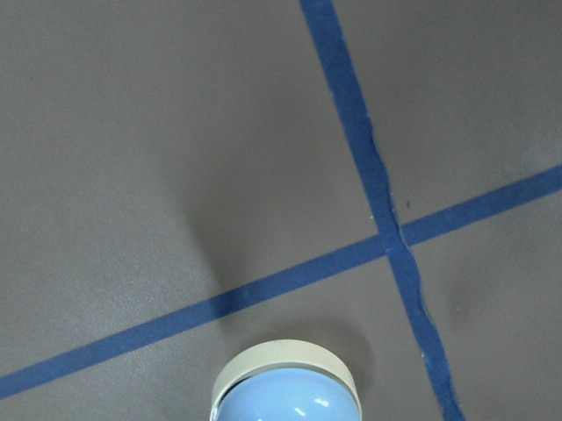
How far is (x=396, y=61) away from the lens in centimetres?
14.5

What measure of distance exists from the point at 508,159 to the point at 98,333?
0.606ft

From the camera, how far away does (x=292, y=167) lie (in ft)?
0.516

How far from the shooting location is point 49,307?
0.559 feet

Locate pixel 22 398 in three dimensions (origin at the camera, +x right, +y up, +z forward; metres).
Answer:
(-0.117, -0.084, 0.183)

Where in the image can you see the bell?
(286, 393)

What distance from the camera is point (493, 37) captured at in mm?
144

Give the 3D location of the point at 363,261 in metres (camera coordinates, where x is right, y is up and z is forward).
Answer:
(0.035, -0.021, 0.172)

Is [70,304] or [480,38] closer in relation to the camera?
[480,38]

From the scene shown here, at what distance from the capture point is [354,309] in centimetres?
17.9

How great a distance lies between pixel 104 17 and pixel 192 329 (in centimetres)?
12.5

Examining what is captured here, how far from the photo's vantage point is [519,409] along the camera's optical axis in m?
0.201

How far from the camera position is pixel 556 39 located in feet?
0.479

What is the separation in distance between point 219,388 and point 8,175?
12.0 centimetres

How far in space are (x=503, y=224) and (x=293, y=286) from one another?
0.301 feet

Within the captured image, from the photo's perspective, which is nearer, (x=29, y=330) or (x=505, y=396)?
(x=29, y=330)

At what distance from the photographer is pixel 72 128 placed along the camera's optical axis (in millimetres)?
146

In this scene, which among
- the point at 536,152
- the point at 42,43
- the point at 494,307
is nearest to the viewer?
the point at 42,43
